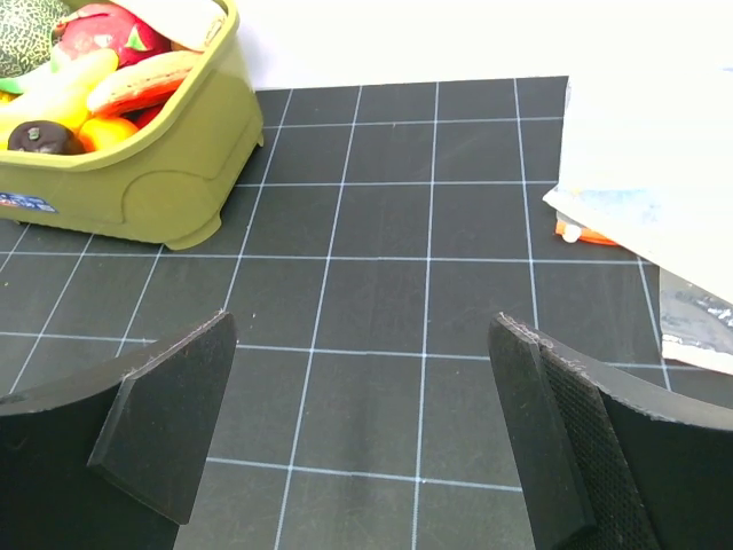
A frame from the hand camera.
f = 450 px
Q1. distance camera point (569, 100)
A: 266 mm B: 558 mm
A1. B

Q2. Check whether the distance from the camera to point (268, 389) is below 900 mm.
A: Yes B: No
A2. A

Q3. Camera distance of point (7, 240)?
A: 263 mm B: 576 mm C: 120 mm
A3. B

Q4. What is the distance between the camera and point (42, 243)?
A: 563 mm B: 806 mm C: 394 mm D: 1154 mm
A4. A

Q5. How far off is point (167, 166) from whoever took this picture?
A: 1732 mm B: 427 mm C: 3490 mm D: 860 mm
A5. B

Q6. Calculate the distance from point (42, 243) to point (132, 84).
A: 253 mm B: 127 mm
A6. A

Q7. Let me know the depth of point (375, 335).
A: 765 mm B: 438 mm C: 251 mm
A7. B

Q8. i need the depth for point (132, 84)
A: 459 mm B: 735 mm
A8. A

